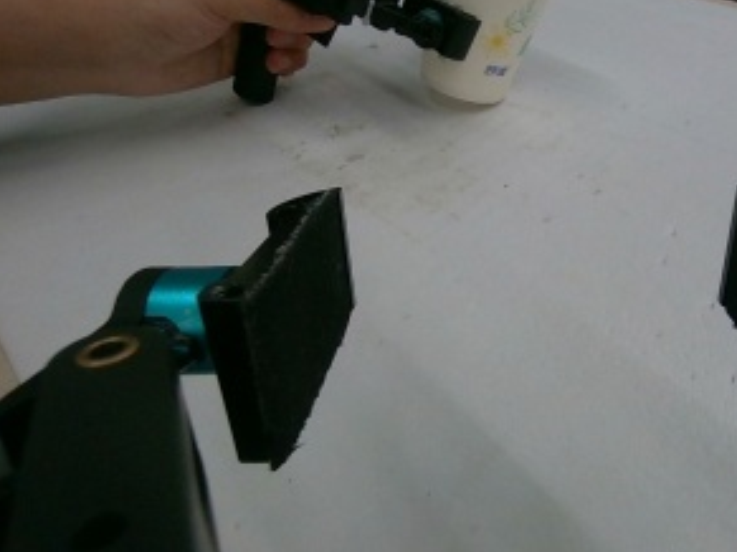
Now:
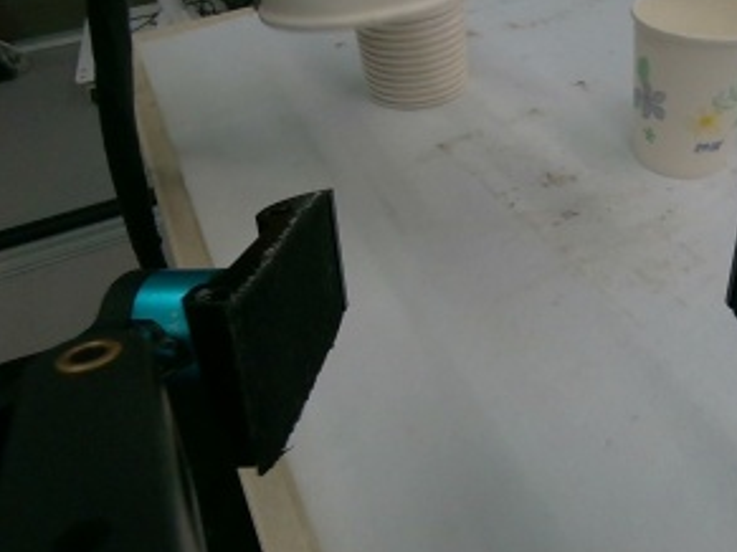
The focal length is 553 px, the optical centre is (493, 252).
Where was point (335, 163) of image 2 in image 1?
[109, 142]
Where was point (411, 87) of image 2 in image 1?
hidden
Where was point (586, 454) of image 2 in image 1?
[358, 355]
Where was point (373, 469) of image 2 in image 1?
hidden
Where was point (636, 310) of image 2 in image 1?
[413, 228]
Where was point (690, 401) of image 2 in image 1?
[458, 295]
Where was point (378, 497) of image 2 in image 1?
hidden
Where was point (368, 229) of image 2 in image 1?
[144, 197]
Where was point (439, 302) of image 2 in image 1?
[217, 252]
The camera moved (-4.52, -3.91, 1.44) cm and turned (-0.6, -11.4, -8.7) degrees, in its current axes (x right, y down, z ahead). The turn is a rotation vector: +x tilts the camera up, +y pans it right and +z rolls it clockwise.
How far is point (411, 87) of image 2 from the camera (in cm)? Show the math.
Same point in image 1: hidden, so can't triangulate
Estimated depth ≈ 36.0 cm
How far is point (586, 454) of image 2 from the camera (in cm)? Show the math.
Same point in image 1: (358, 355)
Lens distortion: small
With the camera's turn undone = (358, 355) rotated by (0.6, 11.4, 8.7) degrees = (457, 333)
Shift in x = 457 − 586 = -129 px
Pixels from centre = 457 − 493 = -36 px
Depth = (focal length × move right − pixels from centre × move ahead) / shift = (553 × (-4.52) − (-36) × 1.44) / (-129) = (-2499.56 − (-51.84)) / (-129) = -2447.72 / (-129) = 19.0 cm
